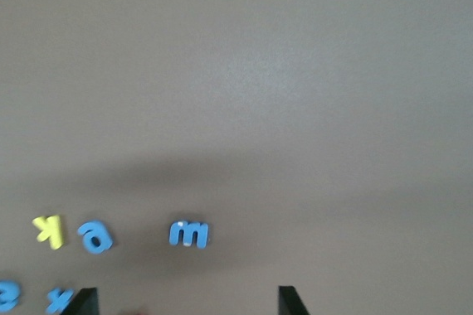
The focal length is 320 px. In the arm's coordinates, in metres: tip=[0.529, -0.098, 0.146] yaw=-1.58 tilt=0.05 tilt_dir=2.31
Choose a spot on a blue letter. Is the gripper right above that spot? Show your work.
Blue letter: at (193, 228)
Where the gripper would land: (202, 215)
Error right in the picture ≈ -0.008 m
Error up in the picture ≈ -0.012 m
Picture right, in the arm's axes = (cos(yaw), sin(yaw)) = (cos(-1.58), sin(-1.58)) = (-0.009, -1.000)
Picture up, in the arm's axes = (-sin(yaw), cos(yaw)) = (1.000, -0.009)
Move = error right × picture right + error up × picture up = -0.008 × (-0.009, -1.000) + (-0.012) × (1.000, -0.009) = (-0.012, 0.008) m
New position = tip + move = (0.529, -0.098) + (-0.012, 0.008) = (0.517, -0.090) m
Length of the move = √((-0.012)² + 0.008²) = 0.014 m
Lined up (within 0.02 m)? 0.014 < 0.02, so yes
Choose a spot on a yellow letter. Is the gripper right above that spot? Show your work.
Yellow letter: at (50, 225)
Where the gripper would land: (202, 215)
Error right in the picture ≈ -0.150 m
Error up in the picture ≈ -0.008 m
Picture right, in the arm's axes = (cos(yaw), sin(yaw)) = (cos(-1.58), sin(-1.58)) = (-0.009, -1.000)
Picture up, in the arm's axes = (-sin(yaw), cos(yaw)) = (1.000, -0.009)
Move = error right × picture right + error up × picture up = -0.150 × (-0.009, -1.000) + (-0.008) × (1.000, -0.009) = (-0.007, 0.150) m
New position = tip + move = (0.529, -0.098) + (-0.007, 0.150) = (0.522, 0.052) m
Length of the move = √((-0.007)² + 0.150²) = 0.150 m
Lined up (within 0.02 m)? 0.150 ≥ 0.02, so no
